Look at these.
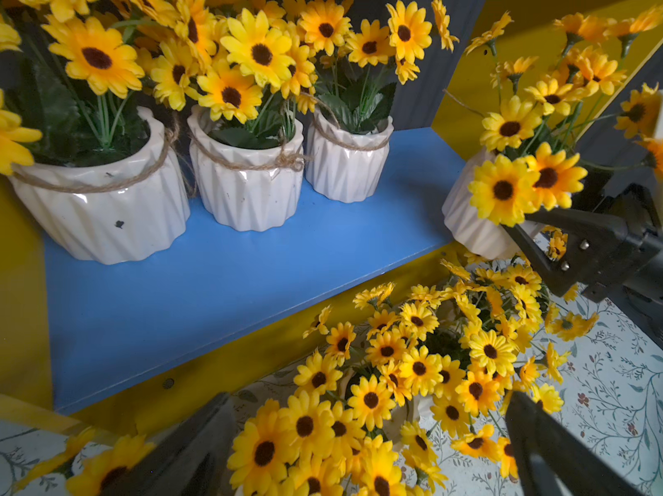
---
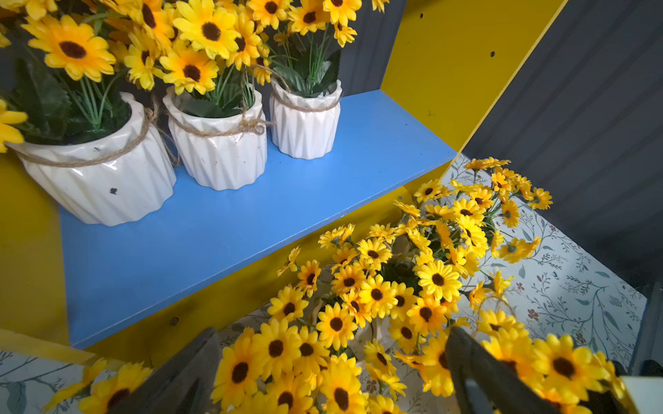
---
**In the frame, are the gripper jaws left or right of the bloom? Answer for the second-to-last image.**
left

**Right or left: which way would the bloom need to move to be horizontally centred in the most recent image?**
right

